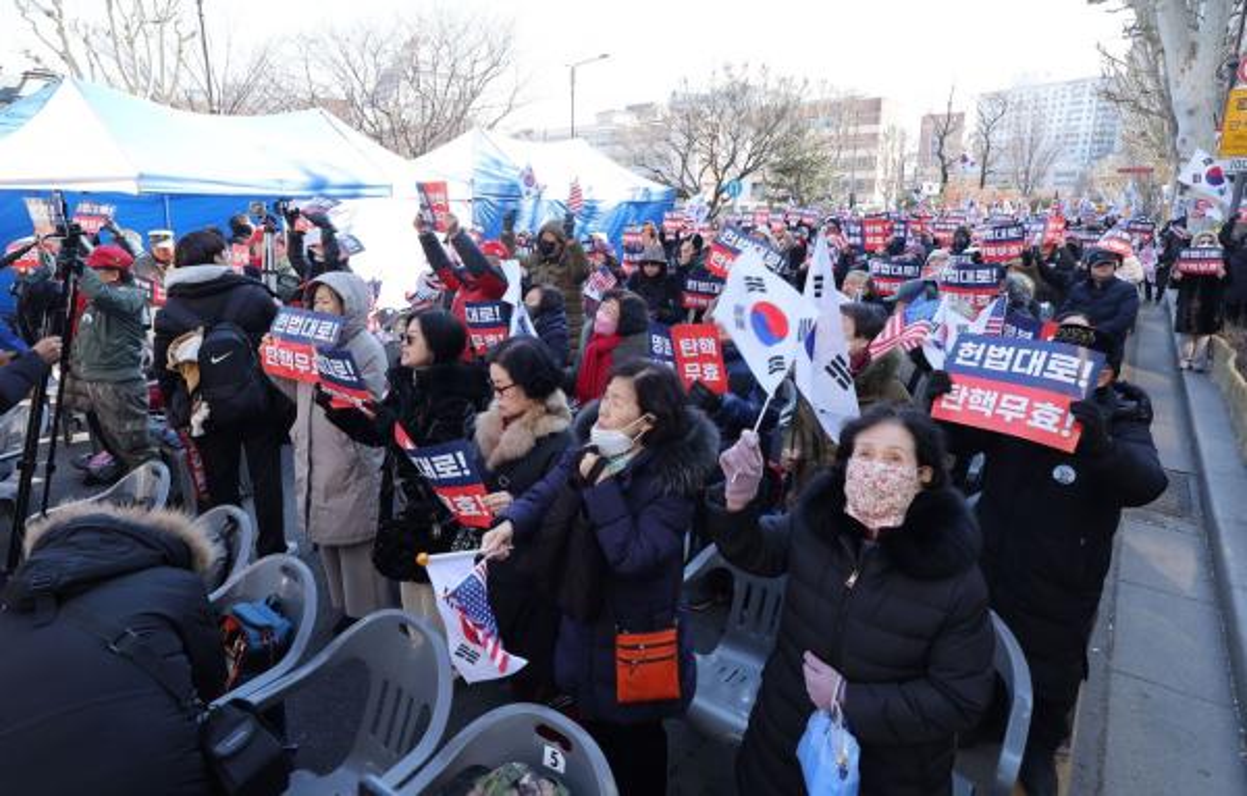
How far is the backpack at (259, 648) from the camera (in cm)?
276.4
